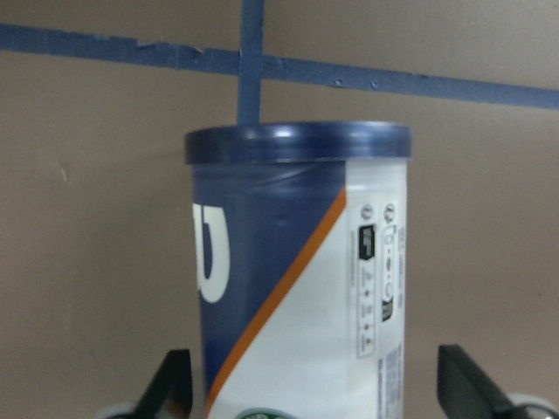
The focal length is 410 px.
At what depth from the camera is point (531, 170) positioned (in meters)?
0.209

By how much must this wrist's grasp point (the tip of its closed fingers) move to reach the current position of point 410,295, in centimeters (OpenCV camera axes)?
(5.2, -1.6, 4.0)

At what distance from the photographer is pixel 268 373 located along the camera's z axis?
10.9 centimetres

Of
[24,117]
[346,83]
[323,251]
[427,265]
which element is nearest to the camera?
[323,251]

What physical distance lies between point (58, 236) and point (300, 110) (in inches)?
4.42

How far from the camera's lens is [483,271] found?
209mm

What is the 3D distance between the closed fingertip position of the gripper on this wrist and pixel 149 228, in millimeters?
84

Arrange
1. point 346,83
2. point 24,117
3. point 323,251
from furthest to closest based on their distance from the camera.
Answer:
point 346,83
point 24,117
point 323,251

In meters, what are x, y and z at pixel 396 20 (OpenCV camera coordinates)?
(0.053, -0.086, 0.183)

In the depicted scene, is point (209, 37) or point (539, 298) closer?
point (209, 37)

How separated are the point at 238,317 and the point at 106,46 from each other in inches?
4.66

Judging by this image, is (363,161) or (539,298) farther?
(539,298)

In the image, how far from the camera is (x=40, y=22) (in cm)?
15.1

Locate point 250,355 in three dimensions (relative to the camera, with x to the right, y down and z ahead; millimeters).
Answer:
(-8, 39, 110)

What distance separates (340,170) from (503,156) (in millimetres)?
140

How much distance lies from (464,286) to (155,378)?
15.7cm

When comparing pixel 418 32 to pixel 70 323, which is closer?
pixel 70 323

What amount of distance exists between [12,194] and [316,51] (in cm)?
13.6

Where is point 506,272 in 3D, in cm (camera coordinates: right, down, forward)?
(11.8, 3.2, 21.2)

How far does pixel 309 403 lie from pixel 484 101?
166mm

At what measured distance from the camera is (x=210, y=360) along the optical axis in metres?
0.118

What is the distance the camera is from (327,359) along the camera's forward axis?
0.111 meters

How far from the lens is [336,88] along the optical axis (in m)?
0.180

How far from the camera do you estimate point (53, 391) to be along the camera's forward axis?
6.57 inches

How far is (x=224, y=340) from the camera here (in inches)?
4.45

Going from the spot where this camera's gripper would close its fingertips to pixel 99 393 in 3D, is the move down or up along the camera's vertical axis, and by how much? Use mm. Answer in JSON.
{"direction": "down", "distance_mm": 20}

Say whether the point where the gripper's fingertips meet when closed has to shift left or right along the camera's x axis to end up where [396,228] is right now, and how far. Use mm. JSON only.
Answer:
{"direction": "right", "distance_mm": 24}
